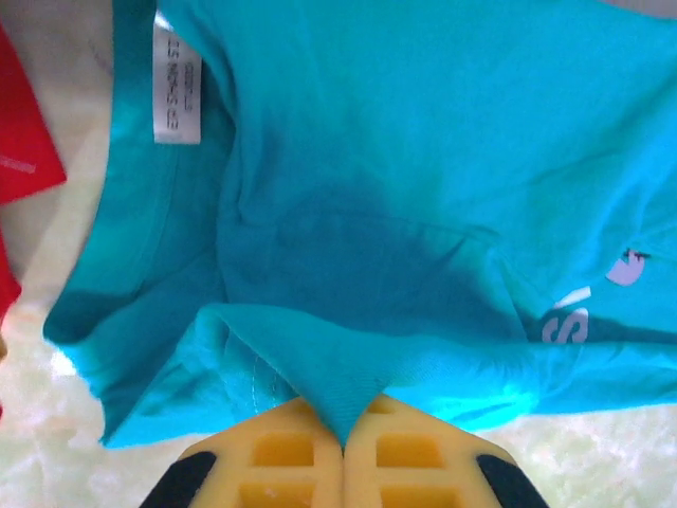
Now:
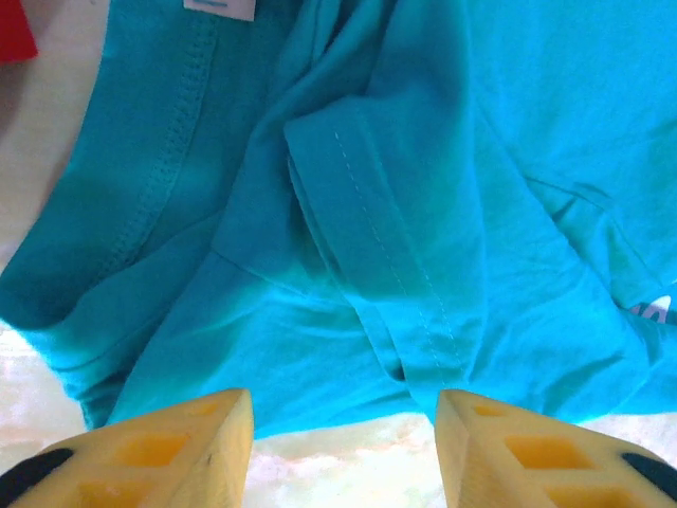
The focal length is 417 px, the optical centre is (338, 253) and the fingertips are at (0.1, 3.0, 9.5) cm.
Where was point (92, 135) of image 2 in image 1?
[102, 224]
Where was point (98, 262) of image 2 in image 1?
[110, 303]
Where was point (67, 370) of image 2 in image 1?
[88, 375]
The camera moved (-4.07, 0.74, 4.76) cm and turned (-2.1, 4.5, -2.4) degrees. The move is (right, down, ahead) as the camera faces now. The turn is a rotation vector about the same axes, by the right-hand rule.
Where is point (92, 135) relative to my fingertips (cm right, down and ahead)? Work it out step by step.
In image 1: (102, 224)
Lens distortion: small
With the camera's turn undone = (102, 224) rotated by (2.1, -4.5, 2.4) degrees = (58, 196)
Disparity in y = 196 - 135 = 61 px
Pixels from centre = 196 - 253 = -57 px
Depth = (focal length * move down - pixels from centre * move ahead) / disparity = (417 * 0.74 - (-57) * 4.76) / 61 = (308.58 - (-271.32)) / 61 = 579.9 / 61 = 9.5 cm
Right of the camera = (x - centre x) * depth / focal length = (92 - 338) * 9.5 / 417 = -5.6 cm
Down from the camera = (y - centre y) * depth / focal length = (135 - 253) * 9.5 / 417 = -2.7 cm
Offset = (right, down, depth) - fingertips = (-5.6, -2.7, 9.5) - (0.1, 3.0, 9.5) = (-5.7, -5.7, 0.0) cm
Between the fingers? no
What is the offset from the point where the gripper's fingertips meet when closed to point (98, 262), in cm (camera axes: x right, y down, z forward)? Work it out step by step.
In image 1: (110, 303)
Lens distortion: small, but the parallax is too slight for a reliable depth
Depth by eye: about 10.8 cm
Right of the camera = (x - centre x) * depth / focal length = (98 - 338) * 10.8 / 417 = -6.2 cm
Down from the camera = (y - centre y) * depth / focal length = (262 - 253) * 10.8 / 417 = 0.2 cm
Offset = (right, down, depth) - fingertips = (-6.2, 0.2, 10.8) - (0.1, 3.0, 9.5) = (-6.3, -2.8, 1.3) cm
Between the fingers? no
